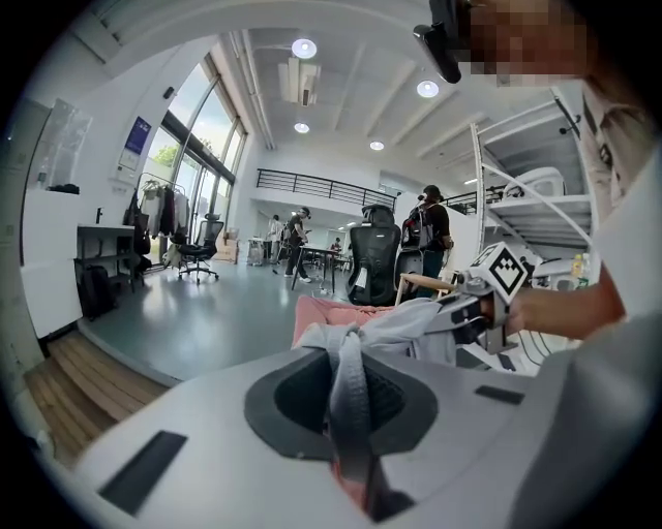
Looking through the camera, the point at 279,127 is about 4.87 meters away.
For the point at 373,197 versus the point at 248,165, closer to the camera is the point at 248,165.
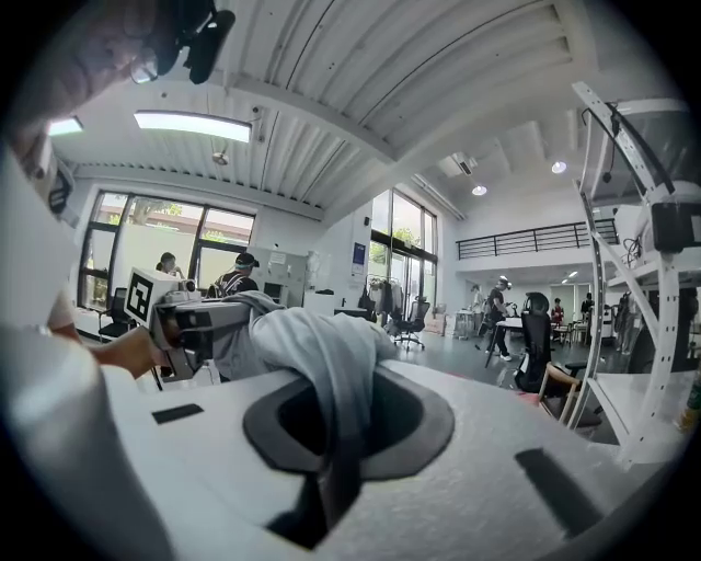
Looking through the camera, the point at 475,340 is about 3.88 meters away.
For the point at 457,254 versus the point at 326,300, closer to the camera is the point at 326,300.
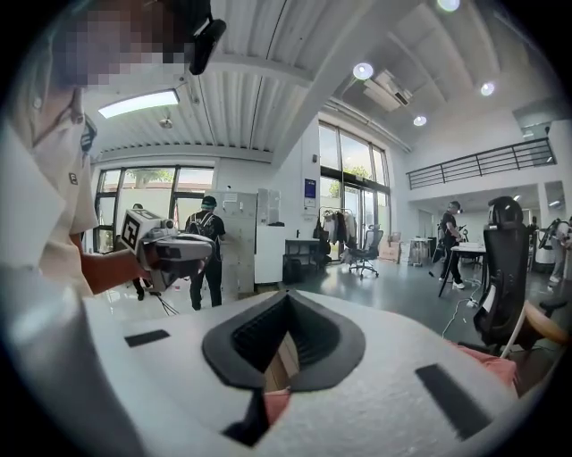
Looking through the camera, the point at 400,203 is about 4.43 meters away.
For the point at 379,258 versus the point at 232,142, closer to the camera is the point at 232,142.
